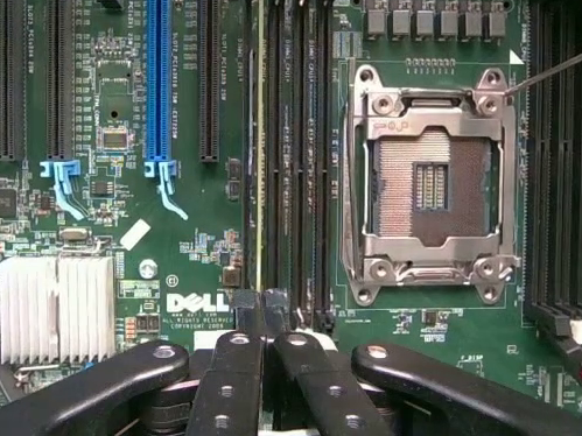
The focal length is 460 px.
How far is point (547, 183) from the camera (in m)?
0.199
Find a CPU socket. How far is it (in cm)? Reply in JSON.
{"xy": [428, 163], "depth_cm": 19.5}
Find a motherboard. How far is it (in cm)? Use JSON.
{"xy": [242, 86], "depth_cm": 19.5}
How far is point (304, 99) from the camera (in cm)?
19.4
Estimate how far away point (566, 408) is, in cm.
20.4
